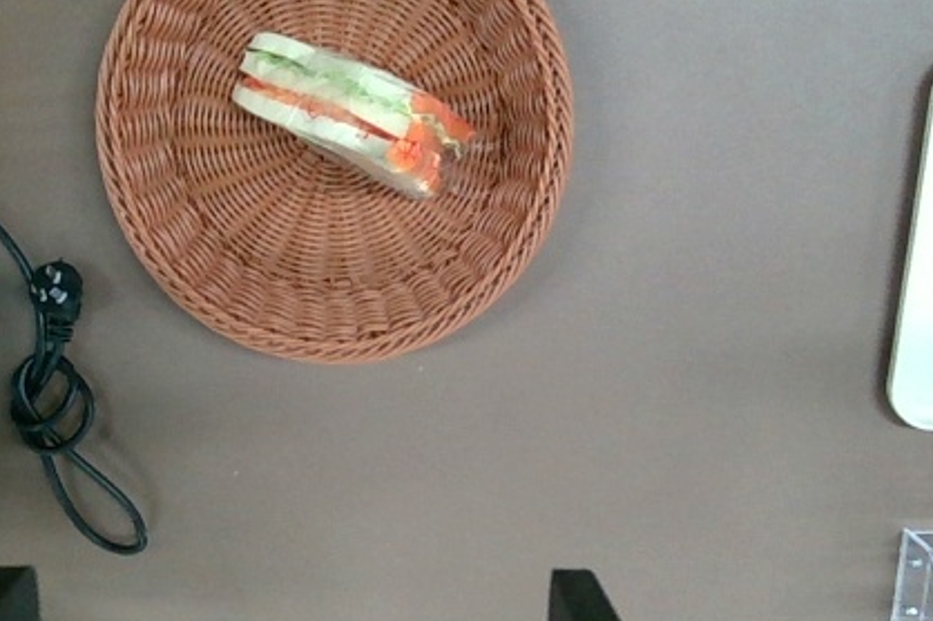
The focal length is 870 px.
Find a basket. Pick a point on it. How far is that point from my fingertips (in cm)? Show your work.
Where the fingertips would meet: pixel (301, 582), depth ≈ 16.3 cm
Basket: pixel (297, 258), depth ≈ 59.2 cm
Ahead = object depth - fingertip depth = 59.2 - 16.3 = 42.9 cm
Right of the fingertips ≈ -3.4 cm
Down from the fingertips ≈ -8.4 cm
Distance = √(ahead² + right² + down²) = √(42.9² + (-3.4)² + (-8.4)²) = 43.8 cm
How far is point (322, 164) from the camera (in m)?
0.58
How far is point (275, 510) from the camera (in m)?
0.65
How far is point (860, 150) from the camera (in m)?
0.58
